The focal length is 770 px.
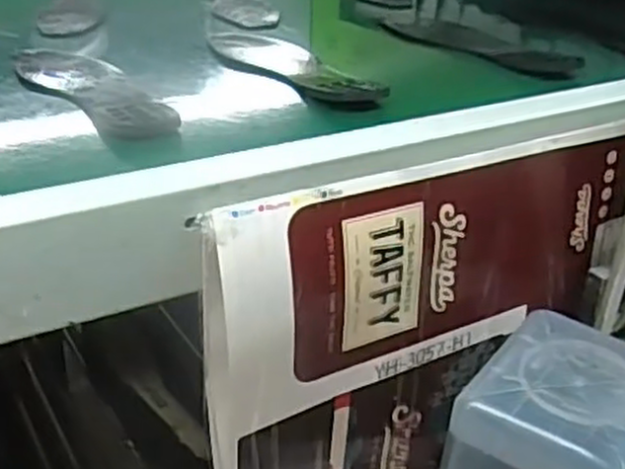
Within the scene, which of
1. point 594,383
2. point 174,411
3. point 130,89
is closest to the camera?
point 594,383

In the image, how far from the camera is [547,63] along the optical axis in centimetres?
79.2

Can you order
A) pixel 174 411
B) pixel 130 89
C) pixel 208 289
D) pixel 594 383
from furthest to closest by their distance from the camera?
pixel 174 411
pixel 130 89
pixel 594 383
pixel 208 289

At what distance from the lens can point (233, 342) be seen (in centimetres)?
52.1

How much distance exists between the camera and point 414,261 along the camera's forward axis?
598 mm

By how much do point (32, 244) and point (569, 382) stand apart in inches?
15.65

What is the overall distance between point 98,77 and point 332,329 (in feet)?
1.10

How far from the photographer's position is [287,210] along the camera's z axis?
526 mm

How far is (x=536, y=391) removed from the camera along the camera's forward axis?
57.9 cm

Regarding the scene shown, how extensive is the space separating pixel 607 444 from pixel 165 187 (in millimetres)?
350

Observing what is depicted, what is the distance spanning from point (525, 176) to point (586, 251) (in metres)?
0.12

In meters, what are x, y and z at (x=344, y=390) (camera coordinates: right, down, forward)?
(0.024, 0.122, 0.604)

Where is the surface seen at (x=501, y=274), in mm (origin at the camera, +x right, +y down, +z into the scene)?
(159, 35, 669)

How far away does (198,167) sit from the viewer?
0.51m

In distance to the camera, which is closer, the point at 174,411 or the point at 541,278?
the point at 541,278

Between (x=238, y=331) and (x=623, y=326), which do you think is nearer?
(x=238, y=331)

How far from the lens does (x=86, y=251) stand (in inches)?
18.58

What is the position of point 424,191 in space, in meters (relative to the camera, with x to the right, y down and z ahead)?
(0.082, -0.032, 0.584)

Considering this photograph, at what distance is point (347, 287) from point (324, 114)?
17.5cm

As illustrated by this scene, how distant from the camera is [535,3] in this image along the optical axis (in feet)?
3.94

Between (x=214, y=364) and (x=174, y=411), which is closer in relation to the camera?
(x=214, y=364)

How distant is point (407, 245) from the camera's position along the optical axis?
59.1cm

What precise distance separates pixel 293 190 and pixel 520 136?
0.21 m
